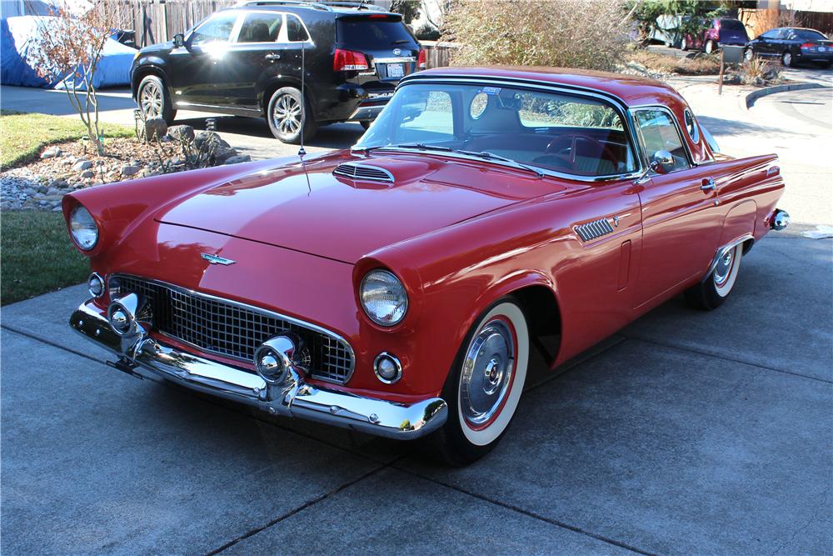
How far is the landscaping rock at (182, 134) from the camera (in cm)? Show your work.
Edge pixels: (167, 131), (194, 133)
Physical size ≈ 31.9 cm
Size in the image = √((194 − 167)² + (133 − 131)²) = 27 px
Focal length ≈ 840 px
Distance from the camera = focal length × physical size / size in the image = 840 × 31.9 / 27 = 992.4 cm
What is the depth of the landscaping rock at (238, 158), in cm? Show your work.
Edge pixels: (223, 161), (250, 157)
Physical size ≈ 29.0 cm
Size in the image = √((250 − 223)² + (161 − 157)²) = 27 px
Distance from the camera = focal length × physical size / size in the image = 840 × 29.0 / 27 = 902.2 cm
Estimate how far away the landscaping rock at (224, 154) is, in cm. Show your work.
Edge pixels: (214, 157), (238, 152)
Physical size ≈ 26.3 cm
Size in the image = √((238 − 214)² + (157 − 152)²) = 25 px
Distance from the camera = focal length × physical size / size in the image = 840 × 26.3 / 25 = 883.7 cm
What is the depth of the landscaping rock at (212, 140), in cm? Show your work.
Edge pixels: (195, 143), (229, 144)
Physical size ≈ 37.4 cm
Size in the image = √((229 − 195)² + (144 − 143)²) = 34 px
Distance from the camera = focal length × physical size / size in the image = 840 × 37.4 / 34 = 924.0 cm
